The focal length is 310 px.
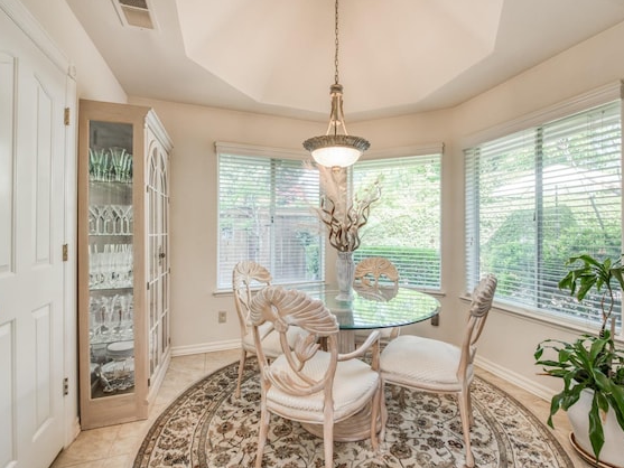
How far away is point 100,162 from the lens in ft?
7.04

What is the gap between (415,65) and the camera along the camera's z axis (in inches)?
112

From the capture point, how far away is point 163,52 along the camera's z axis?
7.95 feet

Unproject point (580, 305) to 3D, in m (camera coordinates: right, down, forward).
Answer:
(1.93, 0.51, 2.15)

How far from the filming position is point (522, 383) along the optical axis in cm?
248

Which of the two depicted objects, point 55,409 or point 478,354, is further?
point 478,354

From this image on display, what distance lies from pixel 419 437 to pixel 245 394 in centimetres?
129

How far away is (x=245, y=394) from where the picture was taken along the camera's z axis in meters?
2.45

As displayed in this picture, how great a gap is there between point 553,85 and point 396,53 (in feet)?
4.31

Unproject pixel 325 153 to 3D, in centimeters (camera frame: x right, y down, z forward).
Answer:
(10, -57, 222)

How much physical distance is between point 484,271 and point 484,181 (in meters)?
0.87

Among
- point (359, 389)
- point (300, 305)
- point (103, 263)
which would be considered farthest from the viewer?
point (103, 263)

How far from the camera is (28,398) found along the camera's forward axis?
5.09 ft

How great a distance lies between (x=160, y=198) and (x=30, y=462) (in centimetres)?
186

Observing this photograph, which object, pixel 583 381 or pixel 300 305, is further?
pixel 583 381

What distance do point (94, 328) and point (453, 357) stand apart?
89.9 inches

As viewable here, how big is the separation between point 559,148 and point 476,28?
1094 mm

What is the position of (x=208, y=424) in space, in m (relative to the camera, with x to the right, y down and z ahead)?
(-0.66, 1.24, 2.08)

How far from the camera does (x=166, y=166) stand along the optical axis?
3045 mm

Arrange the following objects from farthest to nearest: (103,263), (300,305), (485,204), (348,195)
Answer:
1. (348,195)
2. (485,204)
3. (103,263)
4. (300,305)

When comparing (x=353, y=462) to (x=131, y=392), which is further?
(x=131, y=392)

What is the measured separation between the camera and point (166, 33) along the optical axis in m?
2.20

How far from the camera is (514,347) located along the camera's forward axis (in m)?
2.58
